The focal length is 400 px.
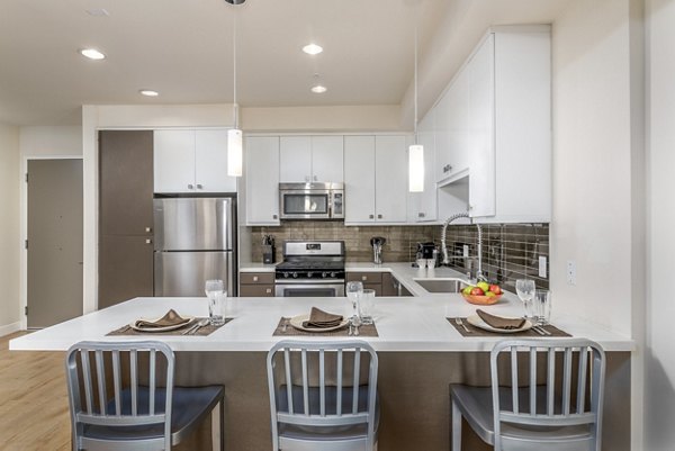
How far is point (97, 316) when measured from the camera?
1988 mm

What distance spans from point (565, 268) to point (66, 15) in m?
3.06

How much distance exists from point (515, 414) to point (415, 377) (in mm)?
526

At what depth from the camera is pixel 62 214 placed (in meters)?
5.02

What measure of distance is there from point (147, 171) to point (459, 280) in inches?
125

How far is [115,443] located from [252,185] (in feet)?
10.5

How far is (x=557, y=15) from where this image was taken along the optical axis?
198 centimetres

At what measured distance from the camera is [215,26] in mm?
2473

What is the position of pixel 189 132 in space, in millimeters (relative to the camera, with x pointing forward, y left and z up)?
(4082, 1493, 943)

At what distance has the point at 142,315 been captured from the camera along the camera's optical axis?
6.64 ft

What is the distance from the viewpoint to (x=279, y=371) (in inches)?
72.0

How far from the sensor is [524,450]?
1326 millimetres

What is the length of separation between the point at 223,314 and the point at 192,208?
2.42 meters

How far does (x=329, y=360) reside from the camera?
5.79 feet

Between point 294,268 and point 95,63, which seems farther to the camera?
point 294,268

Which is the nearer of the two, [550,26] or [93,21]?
[550,26]

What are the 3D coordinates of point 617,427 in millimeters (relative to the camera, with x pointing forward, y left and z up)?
(1616, -1117, -809)

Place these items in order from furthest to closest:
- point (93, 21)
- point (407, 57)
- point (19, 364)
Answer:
point (19, 364)
point (407, 57)
point (93, 21)

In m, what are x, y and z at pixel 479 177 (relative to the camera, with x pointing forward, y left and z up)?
(2.20, -0.77, 0.26)

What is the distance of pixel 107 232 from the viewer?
4.09 metres

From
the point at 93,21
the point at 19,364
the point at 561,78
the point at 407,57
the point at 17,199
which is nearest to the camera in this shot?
the point at 561,78

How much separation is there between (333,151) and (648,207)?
3.14m

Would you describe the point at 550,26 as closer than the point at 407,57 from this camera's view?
Yes
